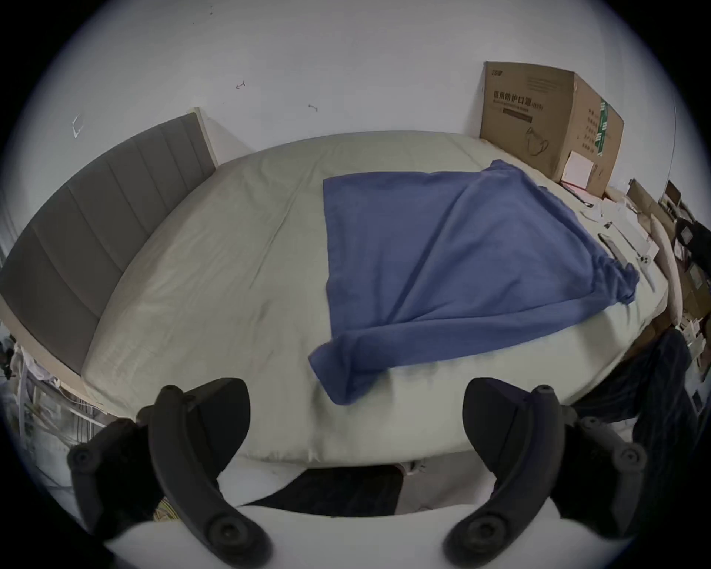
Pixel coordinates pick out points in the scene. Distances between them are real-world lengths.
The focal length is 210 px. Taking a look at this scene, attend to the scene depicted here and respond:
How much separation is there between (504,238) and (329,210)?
30.5 cm

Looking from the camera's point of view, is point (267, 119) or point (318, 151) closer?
point (318, 151)

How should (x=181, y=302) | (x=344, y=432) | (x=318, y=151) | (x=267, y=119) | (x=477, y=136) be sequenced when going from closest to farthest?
(x=344, y=432) < (x=181, y=302) < (x=318, y=151) < (x=267, y=119) < (x=477, y=136)

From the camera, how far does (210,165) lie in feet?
2.62

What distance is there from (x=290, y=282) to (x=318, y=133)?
38.99 inches

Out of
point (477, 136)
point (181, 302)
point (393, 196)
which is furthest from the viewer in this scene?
point (477, 136)

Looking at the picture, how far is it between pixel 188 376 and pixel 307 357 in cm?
15.5

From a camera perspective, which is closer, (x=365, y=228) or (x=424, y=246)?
(x=424, y=246)

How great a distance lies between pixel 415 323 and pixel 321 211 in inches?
10.79

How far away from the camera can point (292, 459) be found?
133 millimetres

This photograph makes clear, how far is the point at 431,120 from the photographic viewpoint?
0.85 m

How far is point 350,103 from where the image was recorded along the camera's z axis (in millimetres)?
779

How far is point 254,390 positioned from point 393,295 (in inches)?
6.99

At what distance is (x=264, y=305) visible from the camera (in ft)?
0.79

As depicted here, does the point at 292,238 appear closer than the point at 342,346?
No

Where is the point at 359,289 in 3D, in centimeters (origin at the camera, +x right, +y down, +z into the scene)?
(0.4, 0.5, 24.1)

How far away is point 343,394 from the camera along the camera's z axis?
0.537 feet

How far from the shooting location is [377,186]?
407 millimetres

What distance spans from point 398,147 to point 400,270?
2.029ft

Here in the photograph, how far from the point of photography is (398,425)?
0.15 metres

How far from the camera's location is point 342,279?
25.5 centimetres

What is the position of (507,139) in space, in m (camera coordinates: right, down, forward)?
(0.751, -0.723, 0.698)

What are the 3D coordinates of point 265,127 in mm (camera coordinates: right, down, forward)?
(-456, -801, 807)
